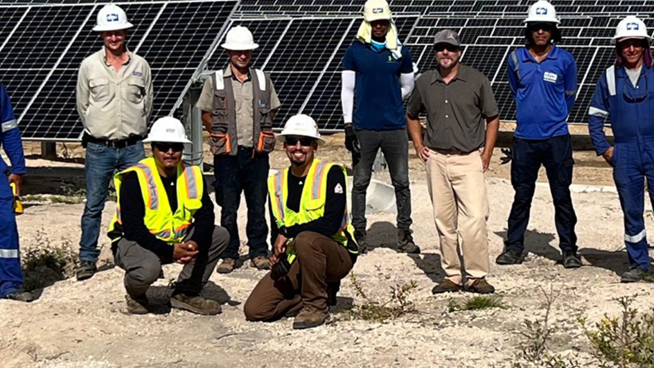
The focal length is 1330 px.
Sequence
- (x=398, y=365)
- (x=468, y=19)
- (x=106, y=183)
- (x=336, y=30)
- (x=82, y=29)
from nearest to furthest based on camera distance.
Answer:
1. (x=398, y=365)
2. (x=106, y=183)
3. (x=82, y=29)
4. (x=336, y=30)
5. (x=468, y=19)

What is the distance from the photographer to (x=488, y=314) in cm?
812

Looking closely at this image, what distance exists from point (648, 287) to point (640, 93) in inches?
49.7

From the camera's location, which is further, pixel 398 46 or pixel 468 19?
pixel 468 19

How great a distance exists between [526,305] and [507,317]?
1.30 ft

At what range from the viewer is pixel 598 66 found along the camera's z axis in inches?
729

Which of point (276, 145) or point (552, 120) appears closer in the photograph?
point (552, 120)

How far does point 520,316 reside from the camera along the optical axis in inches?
319

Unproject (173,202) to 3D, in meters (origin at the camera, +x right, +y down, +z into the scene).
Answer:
(-0.91, 0.11, 7.89)

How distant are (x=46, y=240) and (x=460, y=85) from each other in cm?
364

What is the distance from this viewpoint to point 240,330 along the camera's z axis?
784 cm

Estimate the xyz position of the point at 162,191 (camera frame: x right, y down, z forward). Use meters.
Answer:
(-0.98, 0.05, 7.86)

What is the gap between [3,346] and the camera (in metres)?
7.57

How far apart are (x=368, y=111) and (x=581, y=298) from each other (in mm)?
2052

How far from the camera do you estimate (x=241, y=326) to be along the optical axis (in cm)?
793

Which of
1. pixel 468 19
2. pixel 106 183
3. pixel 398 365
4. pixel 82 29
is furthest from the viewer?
pixel 468 19

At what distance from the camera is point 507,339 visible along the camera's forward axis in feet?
24.6

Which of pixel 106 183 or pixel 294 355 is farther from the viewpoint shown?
pixel 106 183

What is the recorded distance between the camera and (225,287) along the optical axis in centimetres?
891

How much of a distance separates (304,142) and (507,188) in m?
6.22

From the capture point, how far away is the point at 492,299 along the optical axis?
8573 millimetres

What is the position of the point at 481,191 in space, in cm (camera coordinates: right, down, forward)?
(99, 5, 870)

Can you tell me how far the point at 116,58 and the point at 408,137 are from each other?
2183mm
